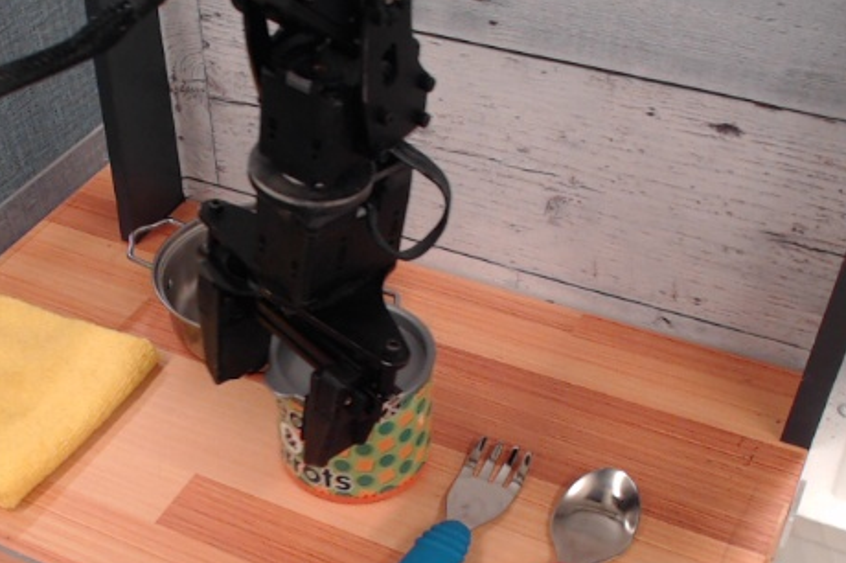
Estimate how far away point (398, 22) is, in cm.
30.7
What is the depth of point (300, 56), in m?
0.328
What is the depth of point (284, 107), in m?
0.329
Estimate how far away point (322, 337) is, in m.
0.390
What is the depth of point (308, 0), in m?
0.273
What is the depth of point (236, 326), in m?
0.421
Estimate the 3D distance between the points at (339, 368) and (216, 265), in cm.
6.7
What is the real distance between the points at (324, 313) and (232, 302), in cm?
5.0
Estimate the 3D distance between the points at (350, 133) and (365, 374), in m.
0.081
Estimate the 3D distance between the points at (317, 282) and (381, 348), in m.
0.031
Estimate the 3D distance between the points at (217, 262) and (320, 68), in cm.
10.1
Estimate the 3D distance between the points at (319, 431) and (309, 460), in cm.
2.0
